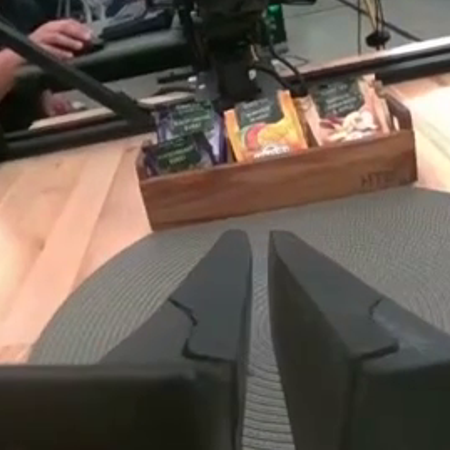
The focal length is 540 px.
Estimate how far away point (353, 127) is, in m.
0.492
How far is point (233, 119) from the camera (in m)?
0.517
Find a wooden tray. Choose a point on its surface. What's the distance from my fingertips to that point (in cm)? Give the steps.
Where the fingertips would meet: at (262, 252), depth: about 10.9 cm
Wooden tray: at (342, 171), depth: about 47.8 cm
Ahead = object depth - fingertip depth = 47.8 - 10.9 = 36.9 cm
Right of the fingertips: about 10.6 cm
Down from the fingertips: about -0.9 cm
Distance = sqrt(ahead^2 + right^2 + down^2) = sqrt(36.9^2 + 10.6^2 + (-0.9)^2) = 38.4 cm
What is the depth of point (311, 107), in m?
0.511
